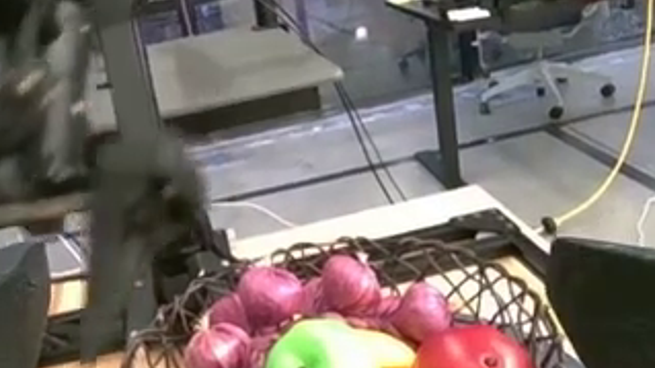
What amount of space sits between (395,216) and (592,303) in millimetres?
755

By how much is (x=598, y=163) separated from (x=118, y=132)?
2.92 meters

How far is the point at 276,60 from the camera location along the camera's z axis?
1208mm

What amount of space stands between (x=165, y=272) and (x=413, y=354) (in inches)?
11.59

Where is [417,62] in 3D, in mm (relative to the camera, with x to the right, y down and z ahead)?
(506, -705, 3916)

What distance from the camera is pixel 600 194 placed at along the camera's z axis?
2697 mm

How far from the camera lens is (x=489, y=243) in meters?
0.76

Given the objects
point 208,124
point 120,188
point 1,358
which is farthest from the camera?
point 208,124

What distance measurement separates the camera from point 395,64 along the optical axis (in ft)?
12.77

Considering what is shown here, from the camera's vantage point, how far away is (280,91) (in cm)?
105.2

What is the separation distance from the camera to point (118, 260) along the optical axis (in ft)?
1.02

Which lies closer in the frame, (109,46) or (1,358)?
(1,358)

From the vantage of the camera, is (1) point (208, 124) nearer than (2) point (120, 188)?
No

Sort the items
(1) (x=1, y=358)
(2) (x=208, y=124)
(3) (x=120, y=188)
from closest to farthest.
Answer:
(1) (x=1, y=358), (3) (x=120, y=188), (2) (x=208, y=124)

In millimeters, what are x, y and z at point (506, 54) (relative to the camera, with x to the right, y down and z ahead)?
(969, -721, 3801)

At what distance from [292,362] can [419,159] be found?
2.85 m

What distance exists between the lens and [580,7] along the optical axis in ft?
7.77

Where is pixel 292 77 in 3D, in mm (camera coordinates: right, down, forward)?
(-61, -177, 1095)

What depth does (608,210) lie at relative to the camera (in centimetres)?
257.8

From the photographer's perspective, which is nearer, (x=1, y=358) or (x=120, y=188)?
(x=1, y=358)

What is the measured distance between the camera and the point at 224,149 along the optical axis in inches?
147.05

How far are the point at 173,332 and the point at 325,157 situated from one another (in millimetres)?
2890

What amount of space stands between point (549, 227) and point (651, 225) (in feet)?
1.06
